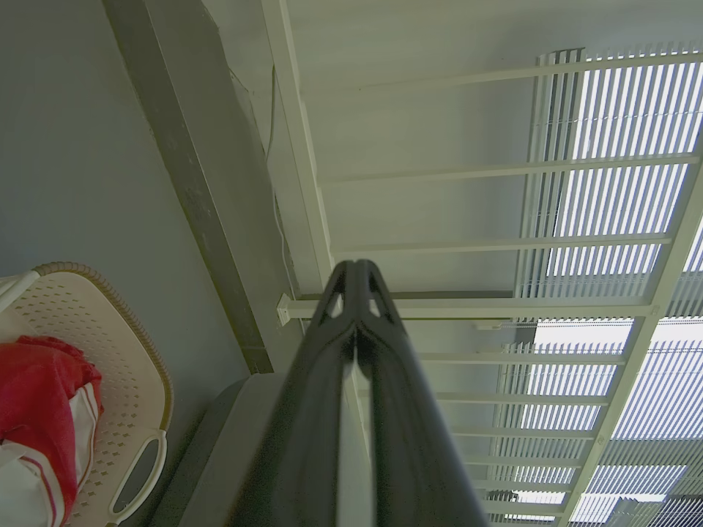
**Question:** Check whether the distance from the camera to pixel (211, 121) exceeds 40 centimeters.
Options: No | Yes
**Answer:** Yes

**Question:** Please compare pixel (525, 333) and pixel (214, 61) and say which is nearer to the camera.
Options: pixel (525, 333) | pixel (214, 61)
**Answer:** pixel (214, 61)

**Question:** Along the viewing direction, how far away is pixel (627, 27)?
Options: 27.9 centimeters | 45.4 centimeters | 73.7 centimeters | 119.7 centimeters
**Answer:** 73.7 centimeters

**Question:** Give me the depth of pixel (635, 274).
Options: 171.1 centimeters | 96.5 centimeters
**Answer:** 96.5 centimeters

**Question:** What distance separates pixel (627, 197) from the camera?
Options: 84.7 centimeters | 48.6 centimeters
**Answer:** 84.7 centimeters

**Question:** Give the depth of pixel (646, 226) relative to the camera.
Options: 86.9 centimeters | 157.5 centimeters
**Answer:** 86.9 centimeters

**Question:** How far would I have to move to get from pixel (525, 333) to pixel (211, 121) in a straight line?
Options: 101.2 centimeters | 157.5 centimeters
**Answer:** 101.2 centimeters

